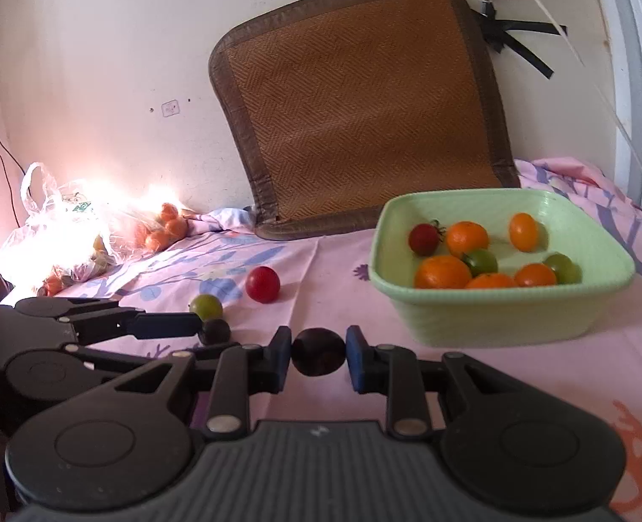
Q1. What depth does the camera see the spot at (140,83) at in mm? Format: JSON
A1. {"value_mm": 405}

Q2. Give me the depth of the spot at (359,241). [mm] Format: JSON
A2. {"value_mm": 337}

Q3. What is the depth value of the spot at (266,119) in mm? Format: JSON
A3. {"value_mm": 411}

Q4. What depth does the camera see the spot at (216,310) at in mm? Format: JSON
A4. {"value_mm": 239}

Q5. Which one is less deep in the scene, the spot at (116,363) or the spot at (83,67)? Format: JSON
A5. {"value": "spot at (116,363)"}

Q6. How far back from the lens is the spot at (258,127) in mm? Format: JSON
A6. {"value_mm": 419}

